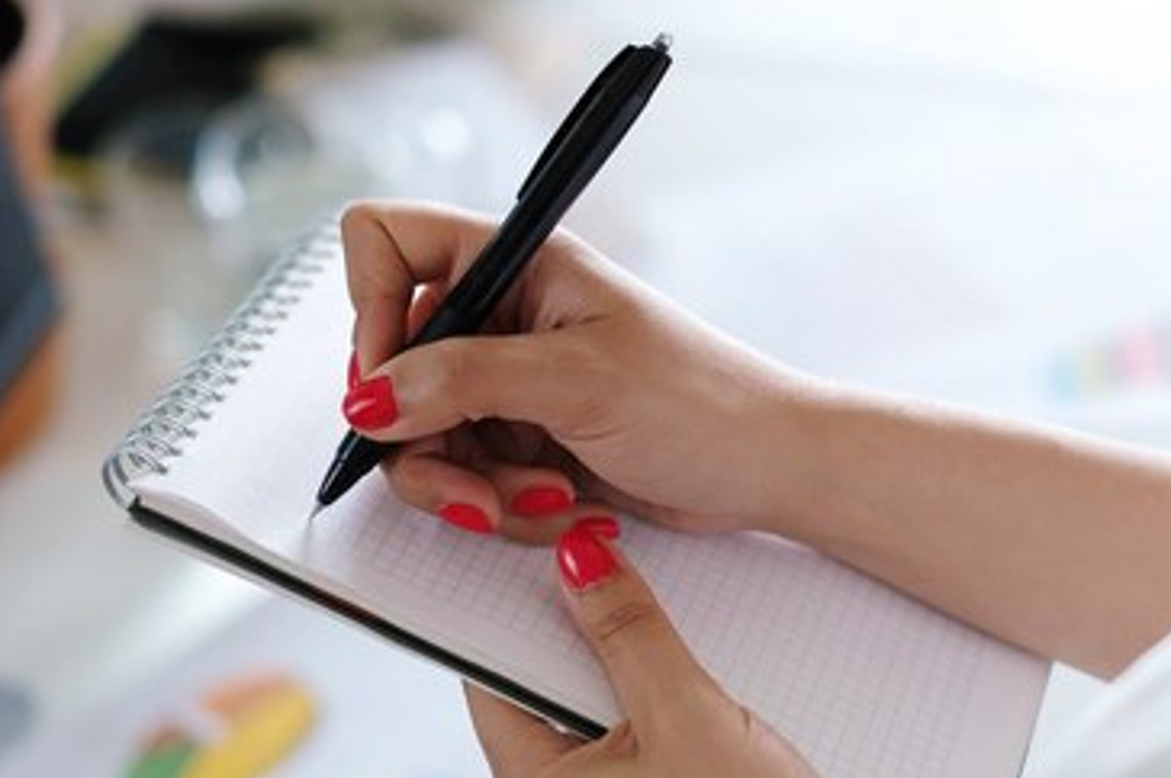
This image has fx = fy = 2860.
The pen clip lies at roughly 62.5 cm from the camera.
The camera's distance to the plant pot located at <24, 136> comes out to 88.4 cm.
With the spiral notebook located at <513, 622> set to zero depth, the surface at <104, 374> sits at 25.7 cm.
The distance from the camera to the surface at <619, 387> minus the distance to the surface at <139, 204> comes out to -27.9 cm.
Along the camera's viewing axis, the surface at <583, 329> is 66.9 cm out.
